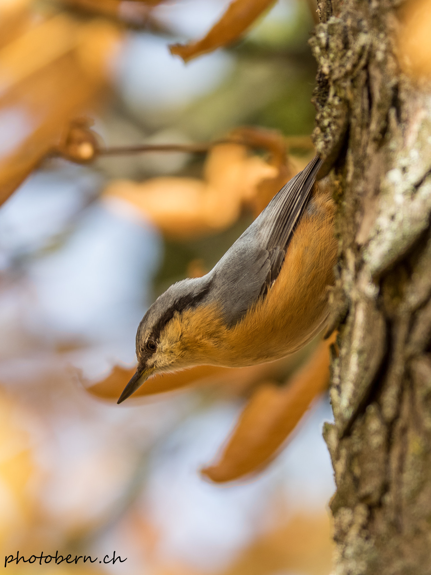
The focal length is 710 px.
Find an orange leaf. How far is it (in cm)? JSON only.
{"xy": [188, 378], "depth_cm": 28.6}
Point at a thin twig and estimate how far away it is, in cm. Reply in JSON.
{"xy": [195, 148], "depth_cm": 30.1}
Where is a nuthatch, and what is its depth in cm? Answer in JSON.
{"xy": [249, 292], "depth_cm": 28.7}
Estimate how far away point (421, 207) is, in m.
0.18
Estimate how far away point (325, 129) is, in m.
0.21
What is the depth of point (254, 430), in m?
0.27
